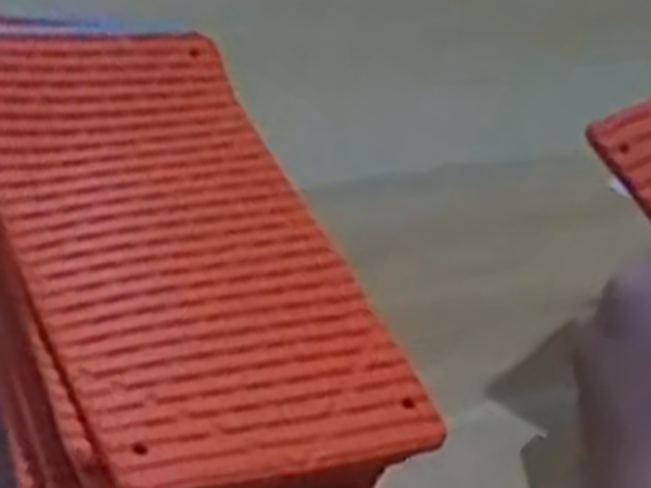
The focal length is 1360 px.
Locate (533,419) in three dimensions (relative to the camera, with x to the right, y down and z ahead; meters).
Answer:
(0.072, 0.061, 0.481)

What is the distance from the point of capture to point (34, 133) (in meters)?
0.440

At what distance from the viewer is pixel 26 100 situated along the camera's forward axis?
1.462ft

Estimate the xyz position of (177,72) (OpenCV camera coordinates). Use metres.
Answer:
(-0.053, -0.061, 0.481)

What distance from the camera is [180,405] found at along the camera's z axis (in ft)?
1.199

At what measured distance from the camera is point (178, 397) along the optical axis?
1.207 feet

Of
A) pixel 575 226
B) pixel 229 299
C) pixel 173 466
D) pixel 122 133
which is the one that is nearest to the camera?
pixel 173 466

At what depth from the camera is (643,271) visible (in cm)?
44.3

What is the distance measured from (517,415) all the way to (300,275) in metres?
0.110

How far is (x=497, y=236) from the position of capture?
1.869 feet

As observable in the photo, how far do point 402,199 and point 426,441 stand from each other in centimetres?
21.2

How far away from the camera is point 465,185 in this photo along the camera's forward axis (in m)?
0.597

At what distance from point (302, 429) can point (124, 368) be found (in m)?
0.052

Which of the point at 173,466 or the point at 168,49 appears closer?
the point at 173,466

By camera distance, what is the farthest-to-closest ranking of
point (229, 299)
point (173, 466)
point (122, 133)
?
point (122, 133), point (229, 299), point (173, 466)

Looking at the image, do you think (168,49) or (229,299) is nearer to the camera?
(229,299)

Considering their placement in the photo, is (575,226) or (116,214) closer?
(116,214)

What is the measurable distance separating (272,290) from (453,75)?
16.75 inches

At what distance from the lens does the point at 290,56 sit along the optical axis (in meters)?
0.859

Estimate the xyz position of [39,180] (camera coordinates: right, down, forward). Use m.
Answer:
(-0.091, -0.020, 0.426)

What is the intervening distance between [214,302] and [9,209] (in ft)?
0.238

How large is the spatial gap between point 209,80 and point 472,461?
0.162m

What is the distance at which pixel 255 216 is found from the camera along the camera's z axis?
0.434 m
